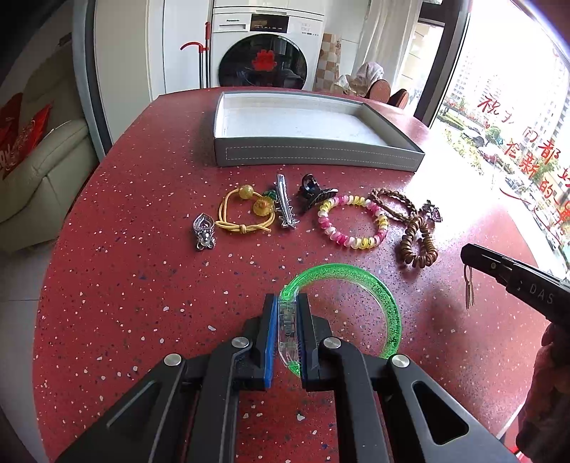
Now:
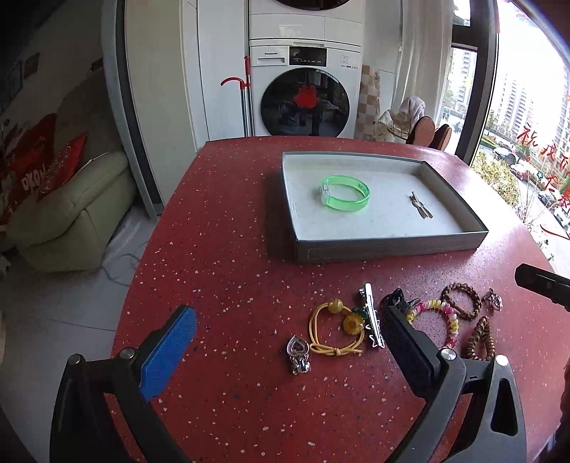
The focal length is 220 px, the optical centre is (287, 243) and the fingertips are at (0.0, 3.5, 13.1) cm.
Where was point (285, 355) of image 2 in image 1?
[192, 233]
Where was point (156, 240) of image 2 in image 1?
[103, 167]
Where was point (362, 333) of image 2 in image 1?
[272, 215]
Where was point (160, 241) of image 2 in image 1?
[105, 167]
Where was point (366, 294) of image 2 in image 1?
[279, 183]
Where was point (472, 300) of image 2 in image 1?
[407, 209]
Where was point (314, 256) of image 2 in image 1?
[232, 156]
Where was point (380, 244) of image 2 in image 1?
[297, 144]
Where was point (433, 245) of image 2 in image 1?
[357, 155]
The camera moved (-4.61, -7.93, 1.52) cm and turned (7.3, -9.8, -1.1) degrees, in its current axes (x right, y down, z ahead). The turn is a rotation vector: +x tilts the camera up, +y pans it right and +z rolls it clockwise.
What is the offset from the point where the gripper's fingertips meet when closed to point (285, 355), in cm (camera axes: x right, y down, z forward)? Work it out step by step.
Same point in image 1: (192, 233)
Lens distortion: too large to triangulate
Estimated depth ≈ 16.7 cm
Right of the camera ≈ -0.2 cm
Down from the camera ≈ 9.3 cm
From the fingertips = (right, down, depth) − fingertips = (-0.2, 9.3, 16.7) − (0.0, 3.5, 13.1) = (-0.2, 5.8, 3.6) cm
Is that point where the fingertips would close? no
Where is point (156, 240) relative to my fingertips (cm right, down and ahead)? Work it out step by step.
Same point in image 1: (103, 167)
Lens distortion: too large to triangulate
Estimated depth ≈ 26.1 cm
Right of the camera ≈ -17.8 cm
Down from the camera ≈ -0.4 cm
From the fingertips = (right, down, depth) − fingertips = (-17.8, -0.4, 26.1) − (0.0, 3.5, 13.1) = (-17.8, -3.9, 13.0) cm
Is that point where the fingertips would close? no
